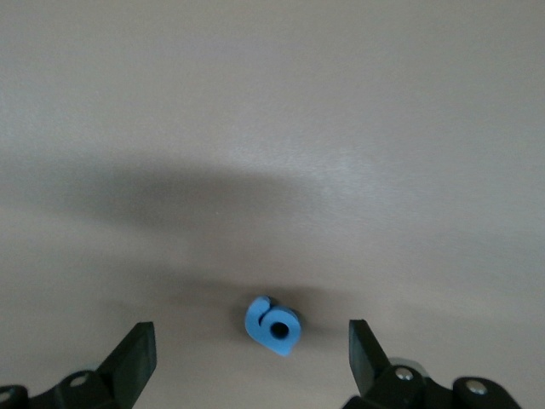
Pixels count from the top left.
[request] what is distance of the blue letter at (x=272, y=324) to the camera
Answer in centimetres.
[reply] The blue letter at (x=272, y=324) is at a depth of 19.1 centimetres.
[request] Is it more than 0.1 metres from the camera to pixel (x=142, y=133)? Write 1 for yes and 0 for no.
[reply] 1
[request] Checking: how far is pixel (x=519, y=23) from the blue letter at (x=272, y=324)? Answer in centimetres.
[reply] The Euclidean distance from pixel (x=519, y=23) to the blue letter at (x=272, y=324) measures 22.5 centimetres.
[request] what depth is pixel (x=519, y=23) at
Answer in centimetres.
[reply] Pixel (x=519, y=23) sits 18.9 centimetres from the camera.
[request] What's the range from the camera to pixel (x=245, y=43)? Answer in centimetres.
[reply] Pixel (x=245, y=43) lies at roughly 18.4 centimetres from the camera.
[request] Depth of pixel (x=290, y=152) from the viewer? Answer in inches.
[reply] The camera is separated from pixel (x=290, y=152) by 7.4 inches.
